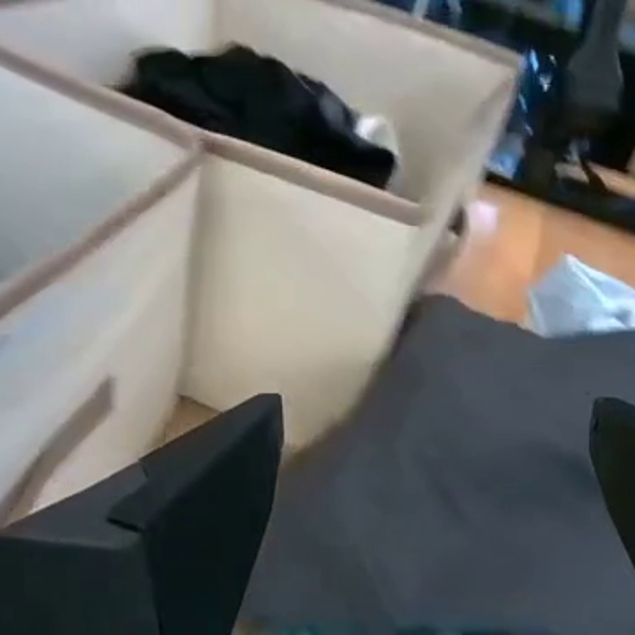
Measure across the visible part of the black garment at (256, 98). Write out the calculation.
Real span ≈ 15.3 cm
Edges: (136, 58), (353, 131)
Span in the image = √((353 - 136)² + (131 - 58)²) = 229 px
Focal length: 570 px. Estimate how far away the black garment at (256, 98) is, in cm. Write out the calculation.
Distance = focal length · real span / span in the image = 570 · 15.3 / 229 = 38.1 cm
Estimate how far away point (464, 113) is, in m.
0.479
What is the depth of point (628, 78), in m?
0.848
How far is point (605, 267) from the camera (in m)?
0.631
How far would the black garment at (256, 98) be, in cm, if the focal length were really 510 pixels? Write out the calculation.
Distance = focal length · real span / span in the image = 510 · 15.3 / 229 = 34.1 cm
